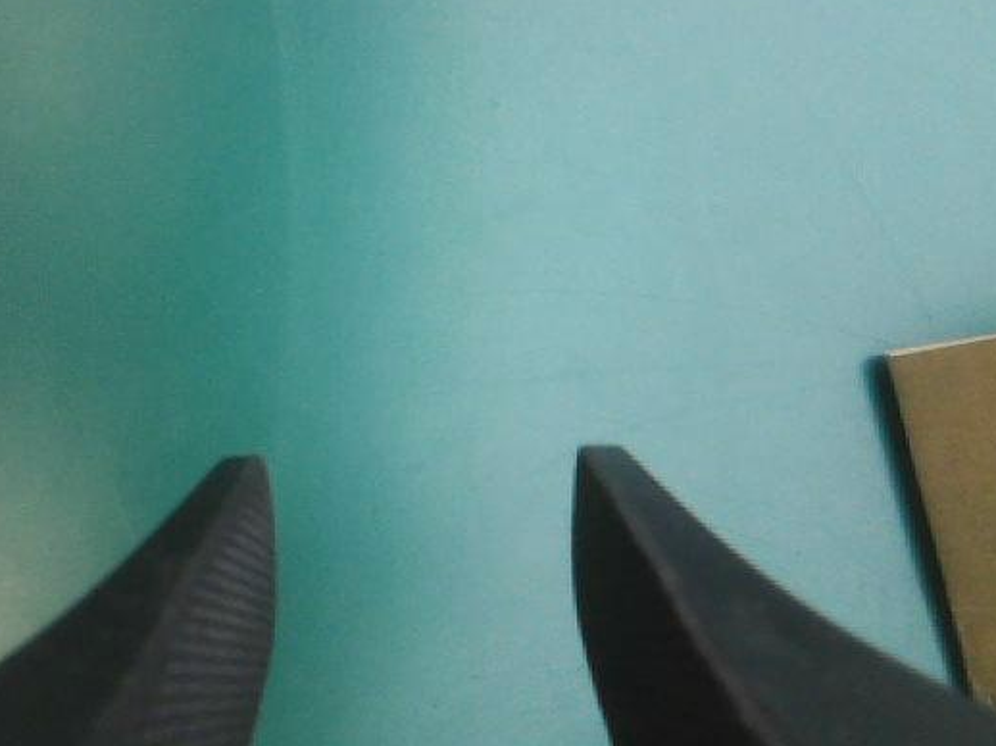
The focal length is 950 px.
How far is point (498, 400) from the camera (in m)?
0.336
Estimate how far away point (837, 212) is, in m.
0.366
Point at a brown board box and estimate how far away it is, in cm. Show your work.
Location: (966, 393)
Endpoints: (962, 341), (962, 652)
Apparent span = 652 - 341 = 311 px
True span ≈ 10.9 cm
Distance from the camera = focal length · true span / apparent span = 950 · 10.9 / 311 = 33.3 cm
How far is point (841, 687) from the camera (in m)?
0.067
